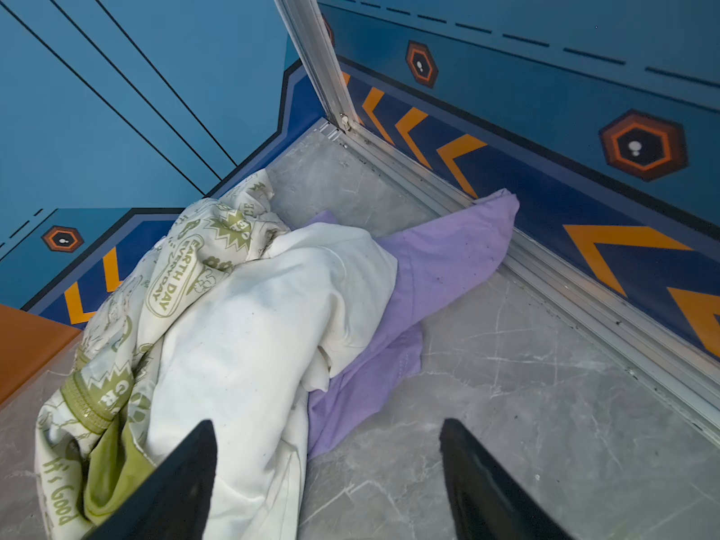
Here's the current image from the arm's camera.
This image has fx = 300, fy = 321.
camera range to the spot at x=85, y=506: 202 mm
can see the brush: no
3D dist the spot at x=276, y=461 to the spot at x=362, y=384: 89 mm
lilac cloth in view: yes
